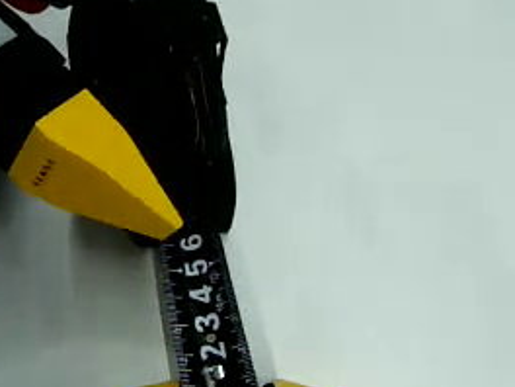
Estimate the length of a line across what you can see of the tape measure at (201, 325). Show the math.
True size ≈ 2.3 cm
Edge pixels: (169, 334), (239, 316)
Size in the image = √((239 - 169)² + (334 - 316)²) = 72 px
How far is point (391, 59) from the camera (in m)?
0.207
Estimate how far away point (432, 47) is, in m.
0.212
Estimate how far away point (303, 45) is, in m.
0.216
